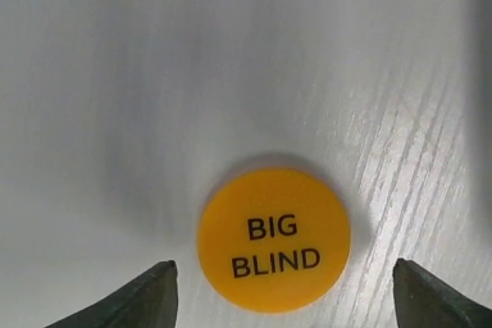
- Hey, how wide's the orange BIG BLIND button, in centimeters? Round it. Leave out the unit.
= 5
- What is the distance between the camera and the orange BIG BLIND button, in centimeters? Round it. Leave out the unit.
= 16
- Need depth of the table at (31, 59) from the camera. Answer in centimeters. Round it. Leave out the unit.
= 13
